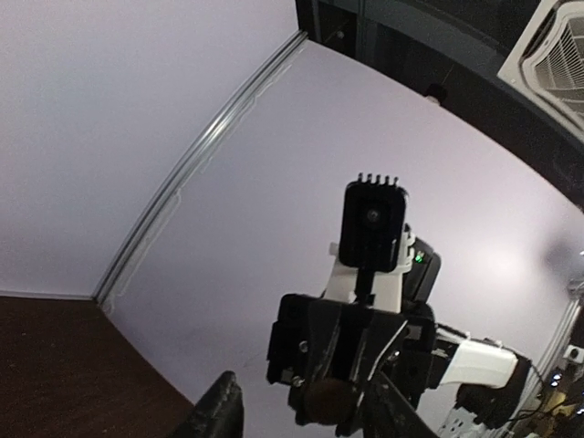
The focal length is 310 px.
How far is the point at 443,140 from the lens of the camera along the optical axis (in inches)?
27.02

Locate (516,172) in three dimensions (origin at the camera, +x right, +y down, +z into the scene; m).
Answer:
(0.547, -0.139, 0.643)

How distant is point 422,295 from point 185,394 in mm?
631

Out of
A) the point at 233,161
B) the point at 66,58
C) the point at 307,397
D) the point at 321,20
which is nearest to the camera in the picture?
the point at 307,397

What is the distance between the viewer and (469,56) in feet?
5.894

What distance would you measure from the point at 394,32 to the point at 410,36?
1.059 ft

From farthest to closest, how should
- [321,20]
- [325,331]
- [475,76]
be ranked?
[321,20]
[475,76]
[325,331]

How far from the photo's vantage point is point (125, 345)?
58.5cm

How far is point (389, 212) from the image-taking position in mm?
163

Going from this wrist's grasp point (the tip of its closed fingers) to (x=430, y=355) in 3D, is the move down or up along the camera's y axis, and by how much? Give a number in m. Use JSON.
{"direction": "down", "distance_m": 0.025}

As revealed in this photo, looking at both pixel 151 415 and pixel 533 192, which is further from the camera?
pixel 533 192

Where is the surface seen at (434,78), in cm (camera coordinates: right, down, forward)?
(121.0, -134.9, 237.5)

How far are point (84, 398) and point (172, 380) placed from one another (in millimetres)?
303

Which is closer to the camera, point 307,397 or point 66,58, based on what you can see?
point 307,397

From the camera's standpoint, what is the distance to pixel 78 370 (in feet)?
1.310

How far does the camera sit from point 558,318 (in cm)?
55.6

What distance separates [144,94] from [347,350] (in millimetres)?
584

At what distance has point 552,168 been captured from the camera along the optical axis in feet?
6.839

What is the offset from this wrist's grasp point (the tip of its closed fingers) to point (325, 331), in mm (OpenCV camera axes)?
(11, -3, 48)

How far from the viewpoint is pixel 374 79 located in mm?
746

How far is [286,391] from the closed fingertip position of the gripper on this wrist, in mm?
598

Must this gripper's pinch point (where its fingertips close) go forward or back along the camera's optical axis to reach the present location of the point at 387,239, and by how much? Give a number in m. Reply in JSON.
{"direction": "forward", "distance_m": 0.074}

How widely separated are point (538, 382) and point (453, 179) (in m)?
0.566

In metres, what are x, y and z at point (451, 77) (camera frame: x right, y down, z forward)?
(1.309, -1.308, 2.241)

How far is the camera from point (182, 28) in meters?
0.484

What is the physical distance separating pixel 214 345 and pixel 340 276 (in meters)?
0.565
